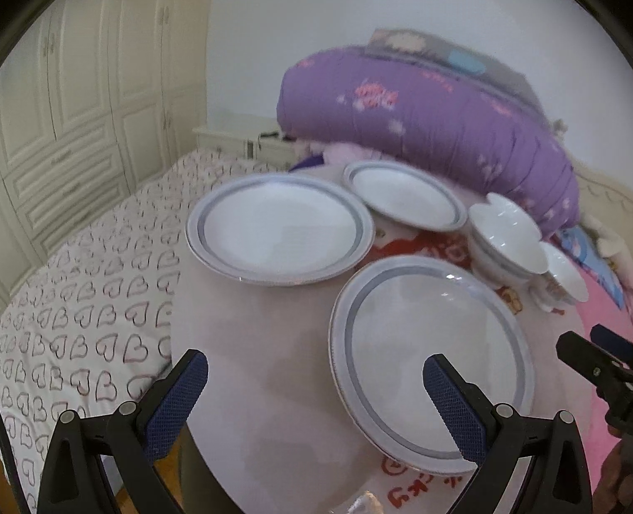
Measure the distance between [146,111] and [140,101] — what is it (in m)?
0.098

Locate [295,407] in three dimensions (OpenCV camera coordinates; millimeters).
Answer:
(-14, 98, 157)

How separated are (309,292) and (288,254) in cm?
4.8

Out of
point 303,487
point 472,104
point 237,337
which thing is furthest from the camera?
point 472,104

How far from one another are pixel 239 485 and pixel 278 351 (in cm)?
10.1

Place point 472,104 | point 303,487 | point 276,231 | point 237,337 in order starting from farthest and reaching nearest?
point 472,104, point 276,231, point 237,337, point 303,487

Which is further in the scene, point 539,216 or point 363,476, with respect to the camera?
point 539,216

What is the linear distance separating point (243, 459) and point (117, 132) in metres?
1.843

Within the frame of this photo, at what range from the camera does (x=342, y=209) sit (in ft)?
1.074

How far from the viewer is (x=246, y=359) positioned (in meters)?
0.177

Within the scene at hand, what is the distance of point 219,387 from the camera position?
15.7cm

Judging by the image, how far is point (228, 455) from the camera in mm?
125

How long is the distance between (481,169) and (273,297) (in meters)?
0.533

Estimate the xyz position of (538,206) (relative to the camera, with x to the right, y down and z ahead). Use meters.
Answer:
(0.519, -0.132, 0.461)

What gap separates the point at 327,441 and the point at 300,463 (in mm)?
23

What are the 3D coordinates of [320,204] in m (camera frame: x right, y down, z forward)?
(0.004, -0.065, 0.327)

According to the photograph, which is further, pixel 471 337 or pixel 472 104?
pixel 472 104

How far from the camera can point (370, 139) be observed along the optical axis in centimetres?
55.5

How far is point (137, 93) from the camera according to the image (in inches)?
46.50

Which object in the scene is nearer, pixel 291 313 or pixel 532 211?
pixel 291 313

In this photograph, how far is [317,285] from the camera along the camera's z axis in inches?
9.29

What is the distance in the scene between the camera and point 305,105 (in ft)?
1.763

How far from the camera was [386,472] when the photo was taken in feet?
0.419
